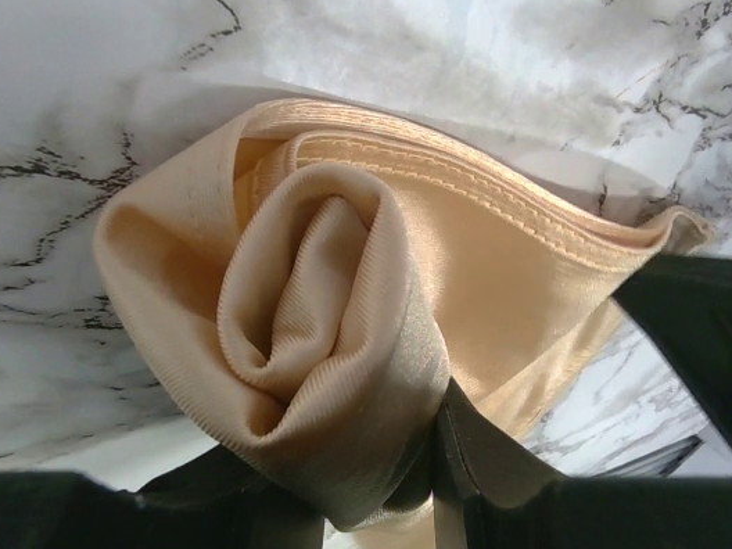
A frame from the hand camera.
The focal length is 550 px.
The Euclidean distance from the gripper fingertips to the cloth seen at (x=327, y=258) is 2.6 inches.
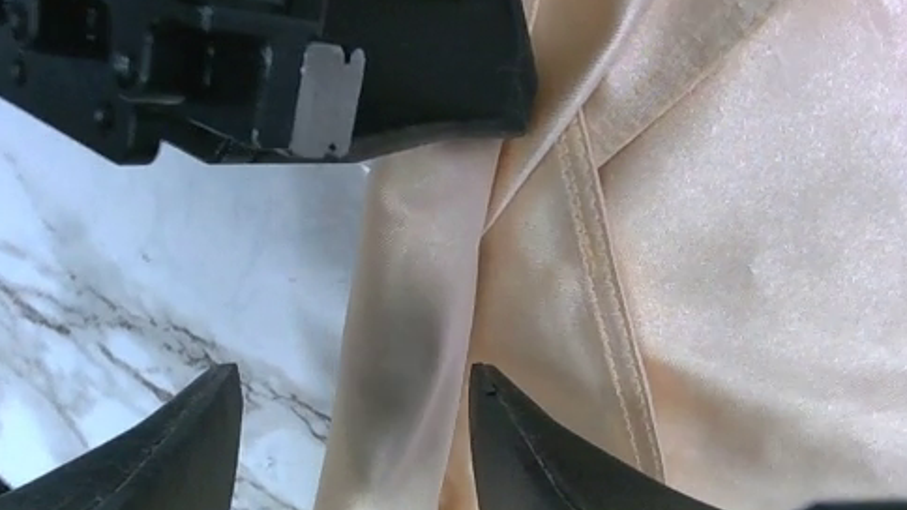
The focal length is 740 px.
The Euclidean distance from the gripper fingertips to the cloth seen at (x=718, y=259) is 3.2 inches.
